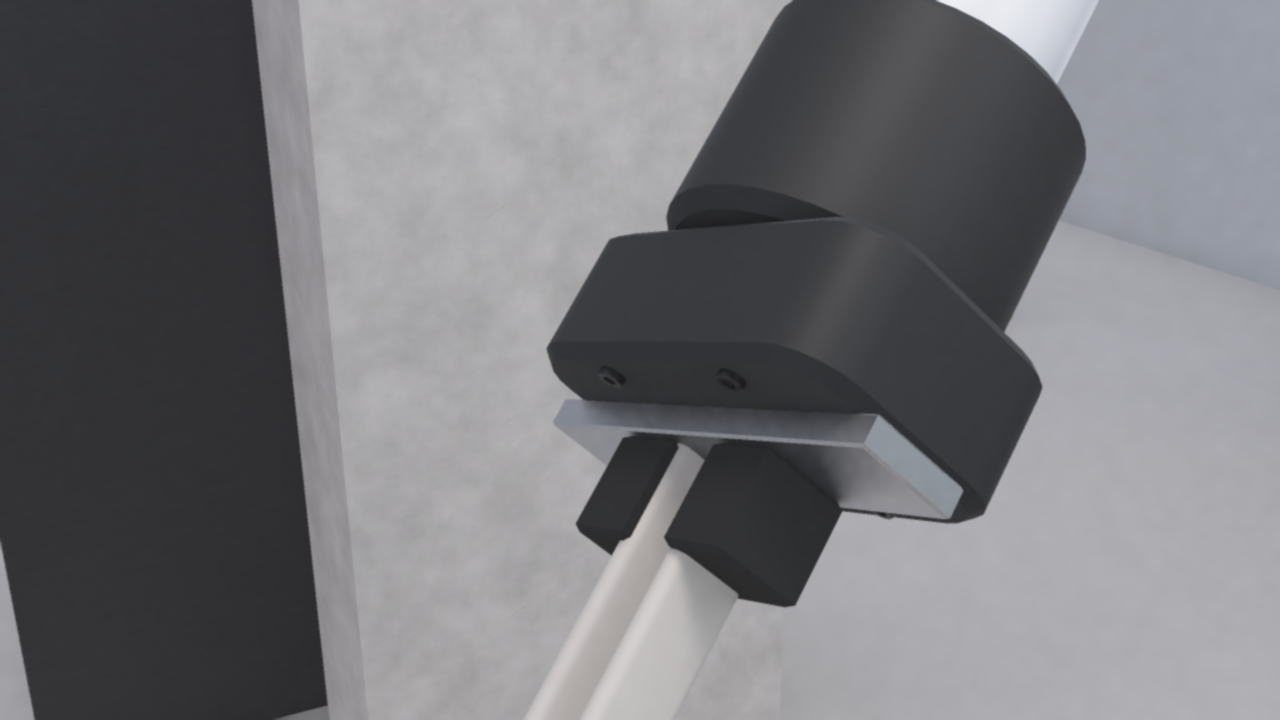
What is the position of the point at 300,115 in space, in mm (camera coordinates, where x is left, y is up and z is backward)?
(290, 209, -1589)

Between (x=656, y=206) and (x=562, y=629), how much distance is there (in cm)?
45.1

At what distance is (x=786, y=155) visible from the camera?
309 mm

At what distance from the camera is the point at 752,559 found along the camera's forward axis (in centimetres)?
29.6

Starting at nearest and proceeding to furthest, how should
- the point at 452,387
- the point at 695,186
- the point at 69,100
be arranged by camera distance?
1. the point at 695,186
2. the point at 452,387
3. the point at 69,100

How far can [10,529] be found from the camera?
6.518ft

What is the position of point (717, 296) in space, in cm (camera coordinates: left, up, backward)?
(-1.3, 1.0, -30.2)

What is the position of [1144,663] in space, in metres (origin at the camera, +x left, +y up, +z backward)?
(-0.624, -0.375, -2.299)

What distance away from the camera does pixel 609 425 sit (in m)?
0.33

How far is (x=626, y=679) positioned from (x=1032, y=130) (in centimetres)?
11.5

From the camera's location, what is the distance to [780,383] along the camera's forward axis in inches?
11.41

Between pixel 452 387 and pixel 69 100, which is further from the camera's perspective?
pixel 69 100

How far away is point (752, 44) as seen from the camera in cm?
169.9

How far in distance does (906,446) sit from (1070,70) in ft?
11.03

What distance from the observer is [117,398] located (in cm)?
197.7

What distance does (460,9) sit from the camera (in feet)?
5.16

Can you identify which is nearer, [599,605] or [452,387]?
[599,605]

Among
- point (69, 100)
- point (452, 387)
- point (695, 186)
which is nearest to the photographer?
point (695, 186)

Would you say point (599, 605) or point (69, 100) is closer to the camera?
point (599, 605)

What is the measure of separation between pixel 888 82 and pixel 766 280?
43mm

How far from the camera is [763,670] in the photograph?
2.01m

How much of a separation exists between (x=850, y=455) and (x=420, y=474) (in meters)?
1.48

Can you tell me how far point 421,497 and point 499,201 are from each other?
296 millimetres
